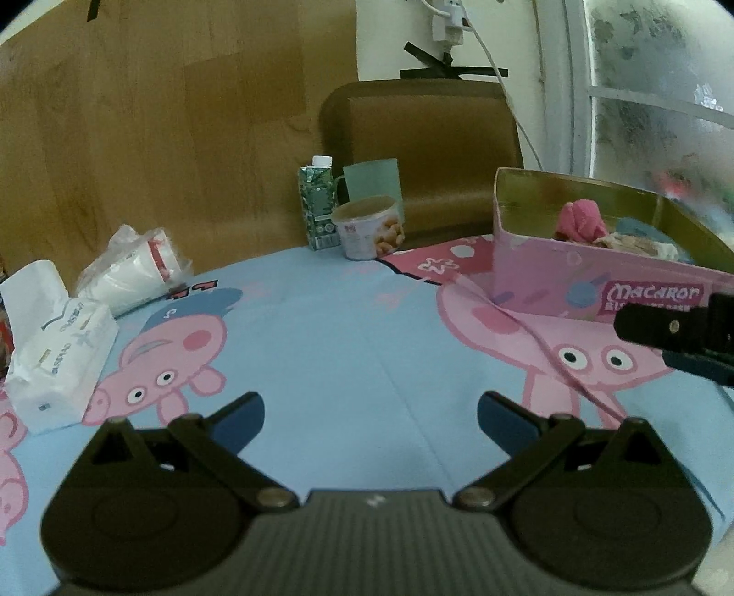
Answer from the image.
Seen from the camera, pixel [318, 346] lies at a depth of 0.272 m.
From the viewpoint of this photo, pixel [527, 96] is 0.543 m away.
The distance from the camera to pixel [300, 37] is 0.362 m.
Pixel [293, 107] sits 0.426 m from the camera.
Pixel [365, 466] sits 0.177 m from the camera.
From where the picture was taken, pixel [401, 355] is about 0.251 m away.
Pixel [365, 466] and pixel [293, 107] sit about 0.478 m from each other.
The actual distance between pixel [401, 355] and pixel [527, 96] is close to 0.629 m.
